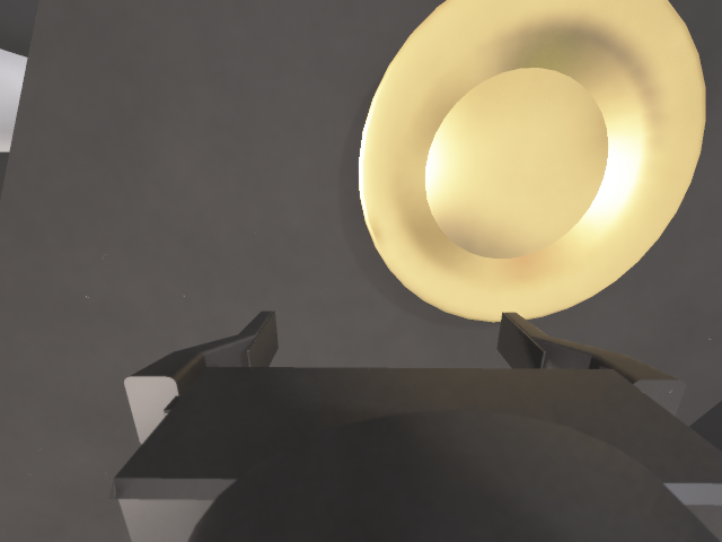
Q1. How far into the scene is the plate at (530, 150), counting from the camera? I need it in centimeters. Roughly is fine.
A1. 22

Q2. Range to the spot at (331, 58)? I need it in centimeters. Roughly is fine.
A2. 21

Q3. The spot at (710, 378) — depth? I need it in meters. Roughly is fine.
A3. 0.30

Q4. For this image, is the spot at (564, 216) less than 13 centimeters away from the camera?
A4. no

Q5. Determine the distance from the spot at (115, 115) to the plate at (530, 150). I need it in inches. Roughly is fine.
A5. 12

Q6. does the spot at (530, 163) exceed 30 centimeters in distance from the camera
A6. no

